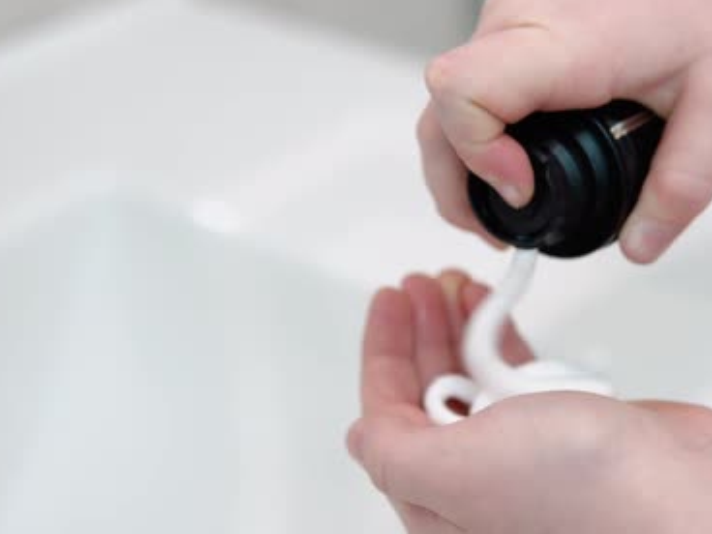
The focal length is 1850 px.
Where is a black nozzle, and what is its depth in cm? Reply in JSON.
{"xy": [575, 178], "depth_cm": 53.8}
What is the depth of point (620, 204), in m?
0.553
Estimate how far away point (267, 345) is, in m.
0.731
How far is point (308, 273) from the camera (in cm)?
72.4
